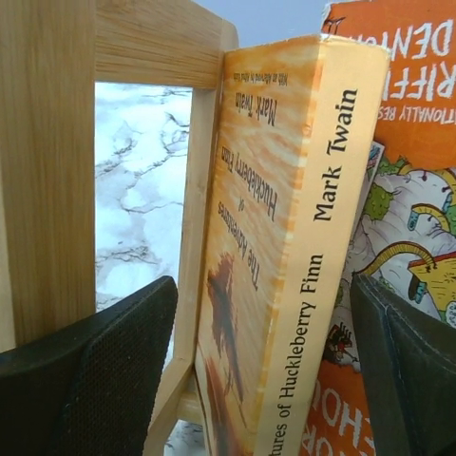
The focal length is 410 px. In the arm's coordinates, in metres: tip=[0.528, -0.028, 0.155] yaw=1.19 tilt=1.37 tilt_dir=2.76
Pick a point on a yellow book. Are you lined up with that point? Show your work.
Yellow book: at (303, 83)
Spot straight below the gripper: (263, 284)
Error right in the picture ~ 0.012 m
Error up in the picture ~ 0.024 m
Picture right, in the arm's axes = (cos(yaw), sin(yaw)) = (cos(1.19), sin(1.19)) = (0.372, 0.928)
Picture up, in the arm's axes = (-sin(yaw), cos(yaw)) = (-0.928, 0.372)
Move = error right * picture right + error up * picture up = 0.012 * (0.372, 0.928) + 0.024 * (-0.928, 0.372) = (-0.018, 0.020) m
New position = tip + move = (0.528, -0.028) + (-0.018, 0.020) = (0.510, -0.008) m
Distance to move = sqrt((-0.018)**2 + 0.020**2) = 0.027 m
Lined up (within 0.02 m)? 0.027 >= 0.02, so no
